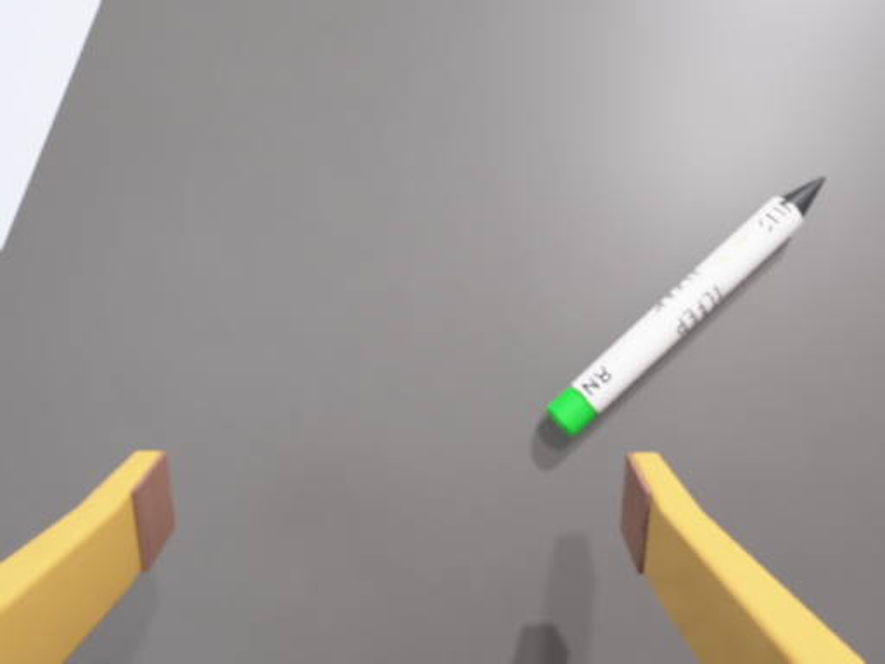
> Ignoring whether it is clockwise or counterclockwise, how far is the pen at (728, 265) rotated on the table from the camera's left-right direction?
42°
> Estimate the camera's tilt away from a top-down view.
10°
